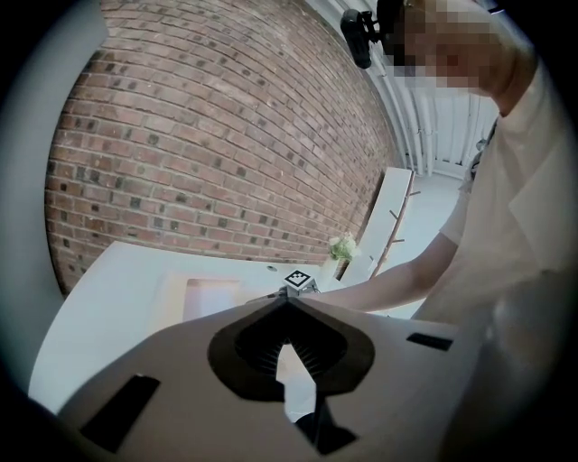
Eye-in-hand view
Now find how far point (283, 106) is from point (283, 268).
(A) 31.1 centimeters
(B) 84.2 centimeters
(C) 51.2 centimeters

B

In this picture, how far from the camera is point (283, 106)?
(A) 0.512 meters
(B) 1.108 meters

A

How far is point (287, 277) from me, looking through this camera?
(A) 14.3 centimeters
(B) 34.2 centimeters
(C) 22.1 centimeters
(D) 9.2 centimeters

B

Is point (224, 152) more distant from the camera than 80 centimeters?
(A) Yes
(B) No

B

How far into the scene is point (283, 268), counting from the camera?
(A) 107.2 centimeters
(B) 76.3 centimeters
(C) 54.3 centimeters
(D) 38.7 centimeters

B

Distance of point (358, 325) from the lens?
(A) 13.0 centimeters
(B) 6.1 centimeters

B

